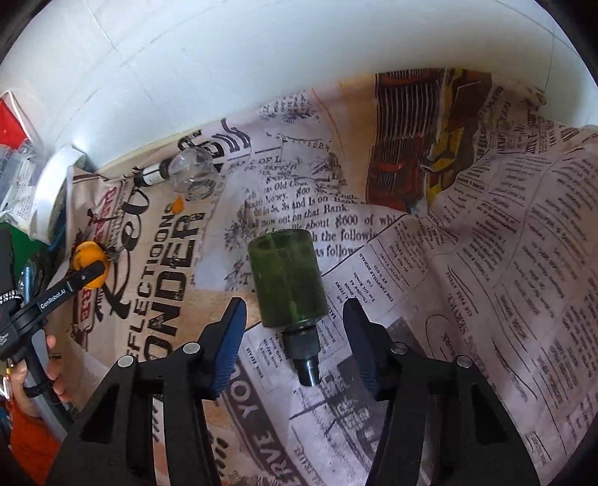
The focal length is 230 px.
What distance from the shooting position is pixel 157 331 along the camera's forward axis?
6.68 inches

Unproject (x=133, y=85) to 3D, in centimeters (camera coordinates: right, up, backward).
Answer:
(-17.9, 18.3, -16.6)

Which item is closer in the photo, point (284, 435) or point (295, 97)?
point (284, 435)

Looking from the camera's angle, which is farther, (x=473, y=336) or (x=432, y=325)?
(x=432, y=325)

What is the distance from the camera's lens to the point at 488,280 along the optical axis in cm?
8.4

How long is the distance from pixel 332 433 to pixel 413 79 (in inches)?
10.24

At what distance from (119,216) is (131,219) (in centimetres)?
4.4

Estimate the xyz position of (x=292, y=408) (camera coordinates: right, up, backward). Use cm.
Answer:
(0.1, -10.1, -11.9)

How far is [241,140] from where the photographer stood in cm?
21.6

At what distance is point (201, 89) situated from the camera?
179mm

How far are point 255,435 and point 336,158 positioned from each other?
229mm

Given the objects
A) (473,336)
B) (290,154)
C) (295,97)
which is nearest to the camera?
(473,336)

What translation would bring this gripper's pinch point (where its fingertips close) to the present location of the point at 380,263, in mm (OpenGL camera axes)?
(57, 26, -14)

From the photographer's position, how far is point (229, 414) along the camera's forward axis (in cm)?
12.5

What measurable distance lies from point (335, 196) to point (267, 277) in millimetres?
88

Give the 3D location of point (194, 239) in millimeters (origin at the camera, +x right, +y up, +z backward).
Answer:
(-90, 7, -200)

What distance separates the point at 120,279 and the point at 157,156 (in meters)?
0.157

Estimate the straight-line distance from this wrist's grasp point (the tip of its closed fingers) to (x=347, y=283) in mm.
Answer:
39

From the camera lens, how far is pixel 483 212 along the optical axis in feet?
0.322

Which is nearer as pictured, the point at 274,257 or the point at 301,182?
the point at 274,257

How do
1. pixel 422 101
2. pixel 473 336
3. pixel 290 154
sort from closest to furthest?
pixel 473 336 < pixel 422 101 < pixel 290 154

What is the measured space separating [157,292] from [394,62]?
0.947 feet

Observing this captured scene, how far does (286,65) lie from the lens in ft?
0.494

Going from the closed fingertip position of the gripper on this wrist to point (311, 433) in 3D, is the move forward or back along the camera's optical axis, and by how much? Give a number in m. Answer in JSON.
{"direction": "back", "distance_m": 0.021}

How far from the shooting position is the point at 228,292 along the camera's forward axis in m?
0.166

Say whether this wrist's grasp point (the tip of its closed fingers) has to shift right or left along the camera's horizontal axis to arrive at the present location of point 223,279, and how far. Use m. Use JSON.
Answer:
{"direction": "left", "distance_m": 0.054}

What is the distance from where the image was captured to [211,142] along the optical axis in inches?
8.46
